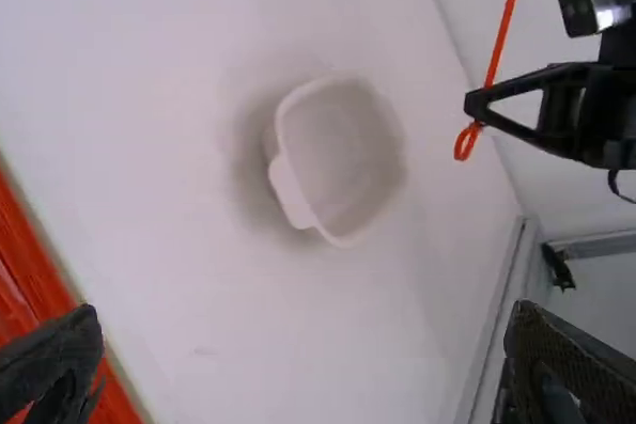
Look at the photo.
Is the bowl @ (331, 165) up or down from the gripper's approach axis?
Down
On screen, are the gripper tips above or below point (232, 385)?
Above
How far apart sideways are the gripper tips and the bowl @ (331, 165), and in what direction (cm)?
Right: 2.9 cm
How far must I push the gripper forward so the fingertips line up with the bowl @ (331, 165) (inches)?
Around 12.9 in
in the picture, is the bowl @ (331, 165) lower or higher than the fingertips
Higher
